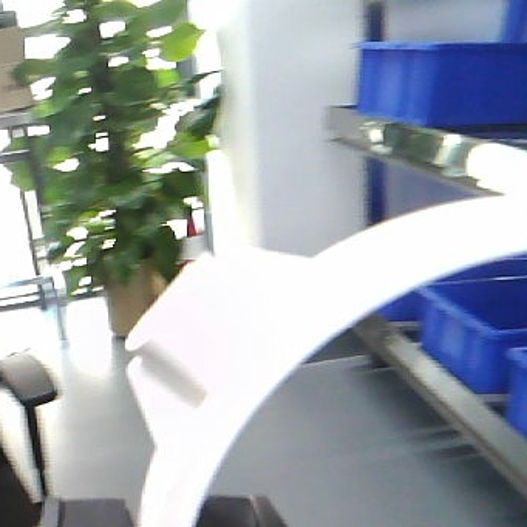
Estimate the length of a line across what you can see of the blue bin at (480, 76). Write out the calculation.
Physical size: about 15.9 cm
Edge pixels: (480, 124), (481, 44)
Size in pixels = sqrt((481 - 480)^2 + (124 - 44)^2) = 80 px
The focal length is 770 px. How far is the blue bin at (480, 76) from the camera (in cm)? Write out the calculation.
Distance from the camera = focal length * physical size / size in pixels = 770 * 15.9 / 80 = 153.0 cm
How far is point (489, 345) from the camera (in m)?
1.56
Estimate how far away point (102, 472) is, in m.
2.13
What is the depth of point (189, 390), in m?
0.13
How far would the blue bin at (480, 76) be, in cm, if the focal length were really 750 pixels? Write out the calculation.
Distance from the camera = focal length * physical size / size in pixels = 750 * 15.9 / 80 = 149.1 cm
